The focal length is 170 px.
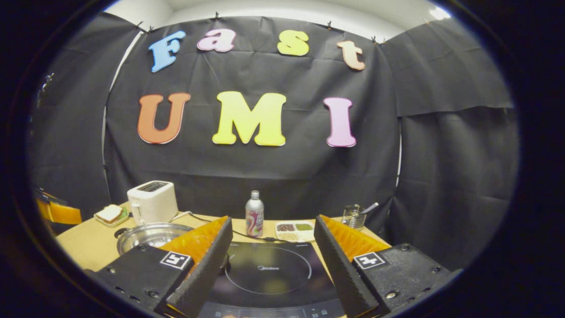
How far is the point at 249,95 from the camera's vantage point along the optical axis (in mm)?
792

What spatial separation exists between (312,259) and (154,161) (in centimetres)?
87.6

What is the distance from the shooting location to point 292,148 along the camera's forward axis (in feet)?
2.691

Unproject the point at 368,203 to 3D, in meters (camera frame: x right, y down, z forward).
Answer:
(0.526, 0.306, 0.871)

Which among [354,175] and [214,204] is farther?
[354,175]

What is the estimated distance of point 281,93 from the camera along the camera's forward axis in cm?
81.9

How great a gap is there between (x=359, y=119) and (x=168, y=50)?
129.3 cm

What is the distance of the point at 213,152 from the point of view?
76.1cm

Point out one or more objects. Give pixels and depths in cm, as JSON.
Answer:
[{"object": "pot", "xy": [149, 234], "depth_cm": 32.4}, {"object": "cooktop", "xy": [270, 275], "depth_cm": 28.6}]

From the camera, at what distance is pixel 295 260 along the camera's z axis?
35.2cm

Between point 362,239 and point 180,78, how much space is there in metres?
1.026

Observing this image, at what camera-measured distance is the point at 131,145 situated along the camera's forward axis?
641 mm

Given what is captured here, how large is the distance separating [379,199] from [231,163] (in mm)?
896

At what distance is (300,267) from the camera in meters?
0.322

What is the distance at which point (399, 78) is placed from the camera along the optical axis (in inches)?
31.23

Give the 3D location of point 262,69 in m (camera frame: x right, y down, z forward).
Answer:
(-0.102, -0.565, 0.792)

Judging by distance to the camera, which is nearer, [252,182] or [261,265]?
[261,265]

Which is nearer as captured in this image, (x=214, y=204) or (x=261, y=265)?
(x=261, y=265)
